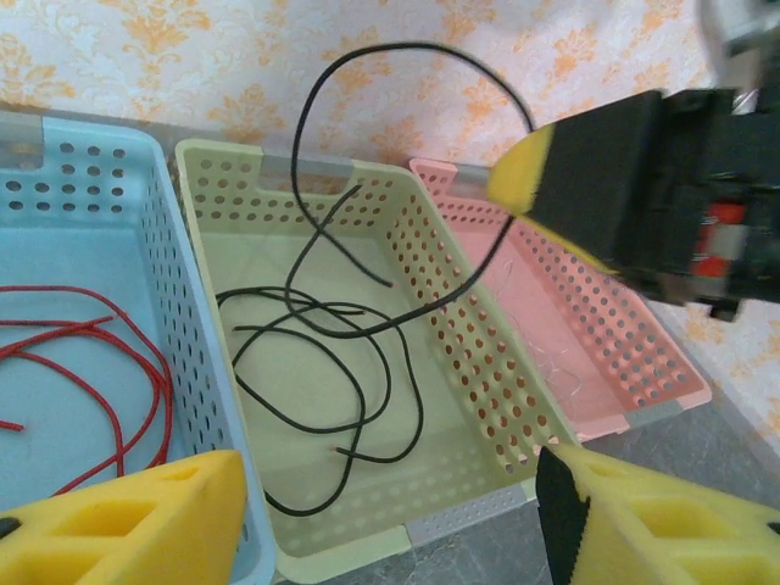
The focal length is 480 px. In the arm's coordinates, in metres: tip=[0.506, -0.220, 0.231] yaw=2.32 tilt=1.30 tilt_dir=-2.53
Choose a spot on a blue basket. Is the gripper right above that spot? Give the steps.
Blue basket: at (90, 218)
Where the gripper would land: below the picture
Error right in the picture ≈ -0.147 m
Error up in the picture ≈ 0.241 m
Picture right, in the arm's axes = (cos(yaw), sin(yaw)) = (cos(2.32), sin(2.32)) = (-0.681, 0.732)
Picture up, in the arm's axes = (-sin(yaw), cos(yaw)) = (-0.732, -0.681)
Move = error right × picture right + error up × picture up = -0.147 × (-0.681, 0.732) + 0.241 × (-0.732, -0.681) = (-0.076, -0.272) m
Goal = tip + move = (0.506, -0.220) + (-0.076, -0.272) = (0.430, -0.492) m
Distance to move = √((-0.076)² + (-0.272)²) = 0.282 m
Lined up (within 0.02 m)? 0.282 ≥ 0.02, so no
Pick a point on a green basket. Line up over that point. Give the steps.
Green basket: at (491, 411)
Where the gripper would land: below the picture
Error right in the picture ≈ 0.168 m
Error up in the picture ≈ 0.159 m
Picture right, in the arm's axes = (cos(yaw), sin(yaw)) = (cos(2.32), sin(2.32)) = (-0.681, 0.732)
Picture up, in the arm's axes = (-sin(yaw), cos(yaw)) = (-0.732, -0.681)
Move = error right × picture right + error up × picture up = 0.168 × (-0.681, 0.732) + 0.159 × (-0.732, -0.681) = (-0.231, 0.015) m
Goal = tip + move = (0.506, -0.220) + (-0.231, 0.015) = (0.275, -0.205) m
Distance to move = √((-0.231)² + 0.015²) = 0.231 m
Already lined up (within 0.02 m)? 0.231 ≥ 0.02, so no
